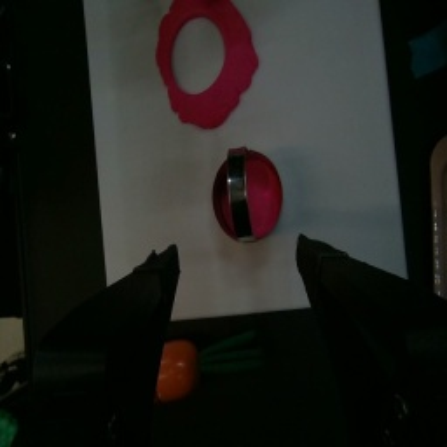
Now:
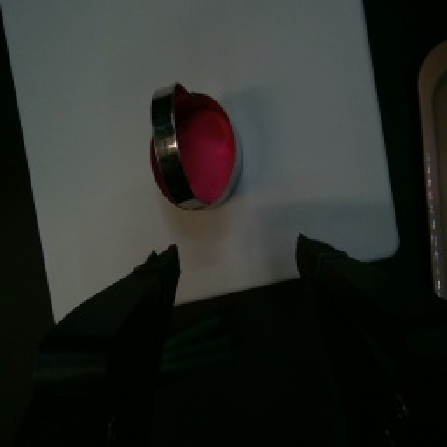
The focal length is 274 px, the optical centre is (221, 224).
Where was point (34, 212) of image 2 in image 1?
[100, 223]
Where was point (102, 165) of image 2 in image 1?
[163, 192]
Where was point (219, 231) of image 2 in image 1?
[259, 260]
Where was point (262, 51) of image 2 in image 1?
[305, 120]
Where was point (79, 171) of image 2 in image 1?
[143, 195]
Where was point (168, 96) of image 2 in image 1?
[241, 157]
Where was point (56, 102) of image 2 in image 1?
[128, 135]
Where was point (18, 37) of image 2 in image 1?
[101, 80]
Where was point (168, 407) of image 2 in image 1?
[204, 404]
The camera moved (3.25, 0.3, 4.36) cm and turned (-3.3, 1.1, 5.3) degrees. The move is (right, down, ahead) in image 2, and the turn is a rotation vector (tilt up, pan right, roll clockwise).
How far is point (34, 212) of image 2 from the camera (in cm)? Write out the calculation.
Same point in image 1: (100, 223)
Lens distortion: small
Corrected for the turn = (100, 223) rotated by (3.3, -1.1, -5.3) degrees = (93, 219)
Parallax in x = 93 - 34 = 59 px
Pixels from centre = 93 - 221 = -128 px
Depth = (focal length * move right - pixels from centre * move ahead) / parallax = (274 * 3.25 - (-128) * 4.36) / 59 = (890.5 - (-558.08)) / 59 = 1448.58 / 59 = 24.6 cm
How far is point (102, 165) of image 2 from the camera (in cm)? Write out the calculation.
Same point in image 1: (163, 192)
Lens distortion: small, but non-square pixels can throw off triangulation
Depth ~ 22.1 cm
